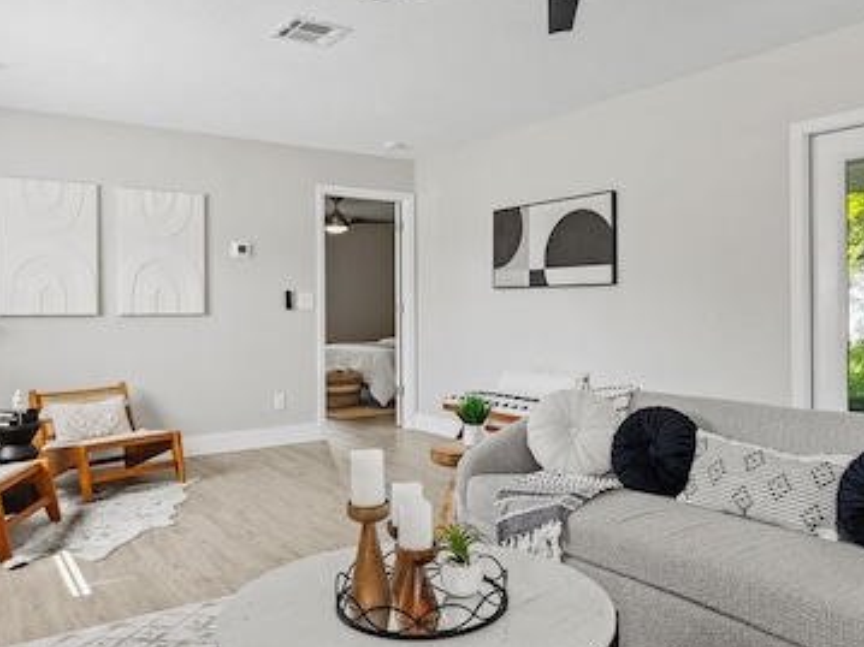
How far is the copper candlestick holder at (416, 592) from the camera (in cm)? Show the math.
Edges: (414, 550), (417, 636)
Real size: about 19.9 cm
Size in pixels = sqrt((417 - 414)^2 + (636 - 550)^2) = 86 px
Focal length: about 770 px
Depth = focal length * real size / size in pixels = 770 * 19.9 / 86 = 178.2 cm
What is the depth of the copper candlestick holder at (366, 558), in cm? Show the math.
Edges: (367, 505), (372, 625)
Real size: about 28.5 cm
Size in pixels = sqrt((372 - 367)^2 + (625 - 505)^2) = 120 px
Depth = focal length * real size / size in pixels = 770 * 28.5 / 120 = 182.9 cm
